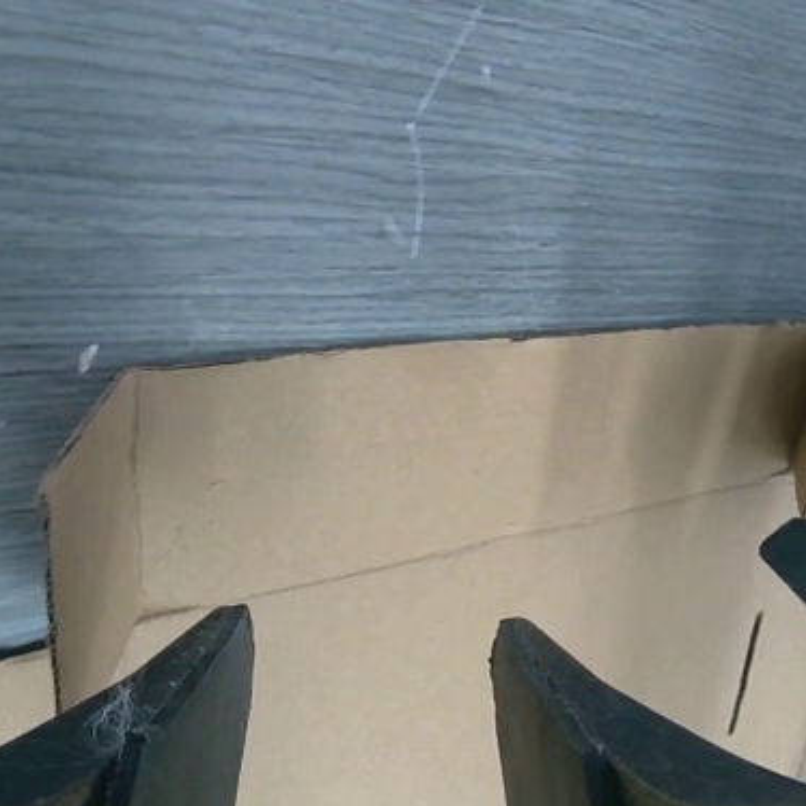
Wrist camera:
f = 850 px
Input: How far do I shift left or right to line up with the box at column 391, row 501? Measure in cm. Answer in JSON. Use signs: + is right.
Output: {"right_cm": 0.6}
Input: How far forward must the end effector still travel before its fingertips draw level with the box? Measure in cm. Answer in JSON.
Output: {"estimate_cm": 6.1}
